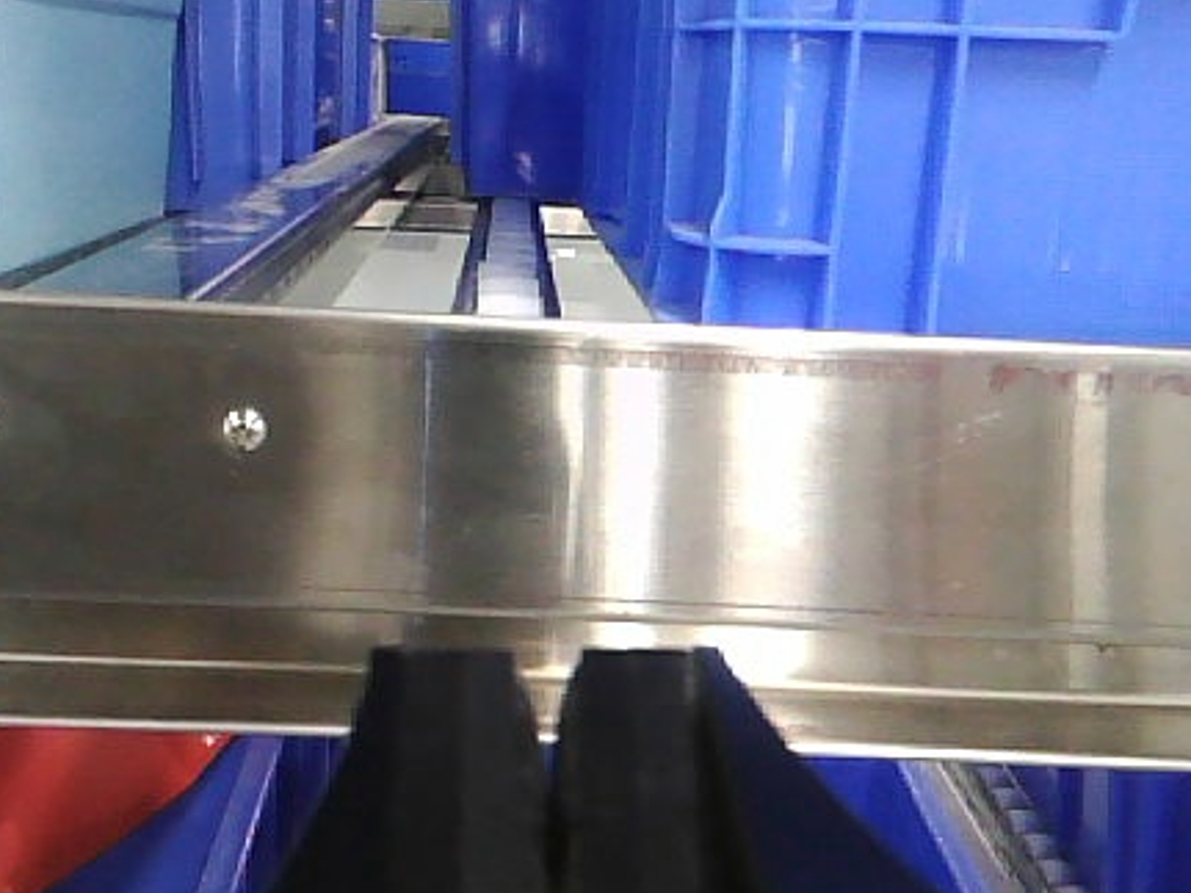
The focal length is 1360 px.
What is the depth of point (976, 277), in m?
0.336
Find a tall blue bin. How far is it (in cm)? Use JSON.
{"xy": [1010, 29], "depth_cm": 31.4}
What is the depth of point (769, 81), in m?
0.325
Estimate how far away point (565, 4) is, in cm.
77.7
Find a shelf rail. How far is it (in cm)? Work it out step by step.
Pixel: (540, 504)
Edge pixels: (532, 671), (547, 328)
Size in the image = √((547 - 532)² + (671 - 328)²) = 343 px
Physical size ≈ 7.5 cm
Distance from the camera = focal length · physical size / size in the image = 1360 · 7.5 / 343 = 29.7 cm
